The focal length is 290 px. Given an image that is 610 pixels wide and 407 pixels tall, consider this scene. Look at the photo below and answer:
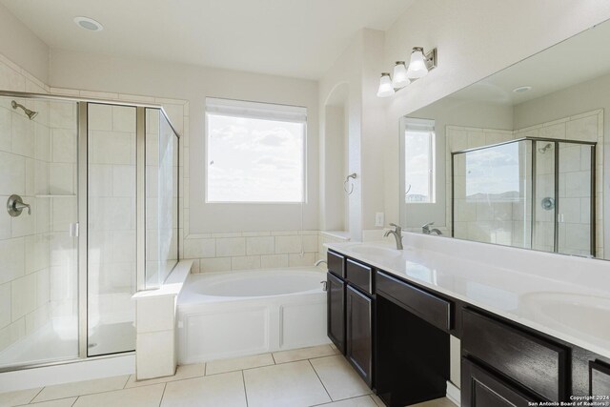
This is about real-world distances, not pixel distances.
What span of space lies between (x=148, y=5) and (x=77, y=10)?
0.58m

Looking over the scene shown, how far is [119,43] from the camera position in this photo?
2.67m

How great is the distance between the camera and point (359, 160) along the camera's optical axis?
2539 mm

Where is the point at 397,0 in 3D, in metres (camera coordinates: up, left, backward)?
(1.51, -0.69, -2.13)

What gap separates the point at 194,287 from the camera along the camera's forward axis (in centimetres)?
266

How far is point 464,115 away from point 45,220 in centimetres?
316

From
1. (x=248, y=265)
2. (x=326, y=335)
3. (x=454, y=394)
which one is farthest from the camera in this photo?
(x=248, y=265)

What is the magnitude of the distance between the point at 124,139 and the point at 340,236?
6.78ft

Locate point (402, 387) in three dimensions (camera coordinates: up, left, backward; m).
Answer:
(-1.08, -0.58, -1.68)

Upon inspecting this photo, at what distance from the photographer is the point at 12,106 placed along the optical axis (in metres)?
2.12

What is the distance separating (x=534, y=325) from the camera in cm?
77

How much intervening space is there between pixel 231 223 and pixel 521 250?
2640mm

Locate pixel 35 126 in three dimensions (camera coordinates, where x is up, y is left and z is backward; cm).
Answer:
(62, 217, -230)

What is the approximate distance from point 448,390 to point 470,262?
0.83 metres

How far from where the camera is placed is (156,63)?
9.89 feet

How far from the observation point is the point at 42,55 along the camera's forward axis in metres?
2.64

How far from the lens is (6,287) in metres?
2.09

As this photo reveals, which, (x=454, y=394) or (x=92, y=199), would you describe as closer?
(x=454, y=394)

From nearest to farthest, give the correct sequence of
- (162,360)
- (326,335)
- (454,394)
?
(454,394), (162,360), (326,335)

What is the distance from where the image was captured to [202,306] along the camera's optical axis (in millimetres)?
2197

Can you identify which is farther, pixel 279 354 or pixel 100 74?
pixel 100 74

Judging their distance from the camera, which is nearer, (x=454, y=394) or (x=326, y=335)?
(x=454, y=394)

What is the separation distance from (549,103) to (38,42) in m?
3.87
